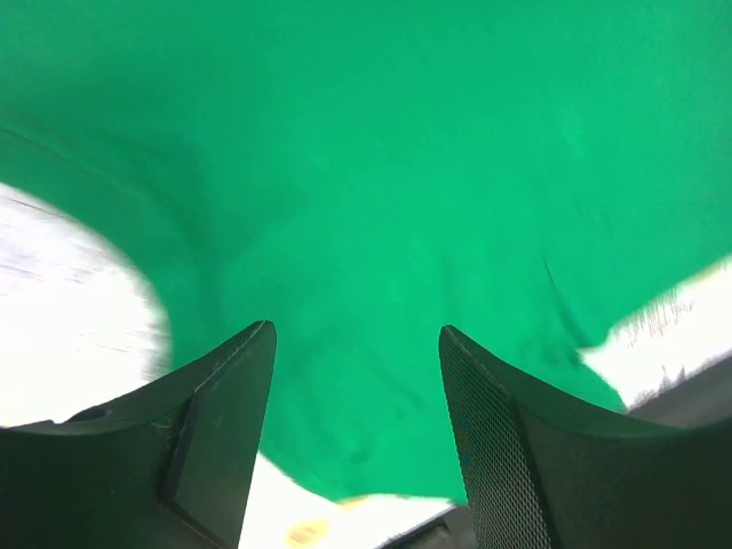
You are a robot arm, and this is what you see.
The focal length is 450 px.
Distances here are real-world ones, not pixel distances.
Judging from the image, how far is the spot at pixel (623, 273) from the spot at pixel (82, 109)? A rough figure will do. Write numbers in words.
thirteen inches
Estimate the real-world distance between the spot at pixel (534, 333) and the spot at pixel (157, 247). A rough figure will do. Write numbers in words.
nine inches
Give me the depth of the spot at pixel (82, 109). A rough figure will do. Write numbers in words.
seven inches
Say which is nearer to the lens: the spot at pixel (534, 333) or the spot at pixel (466, 394).
the spot at pixel (466, 394)
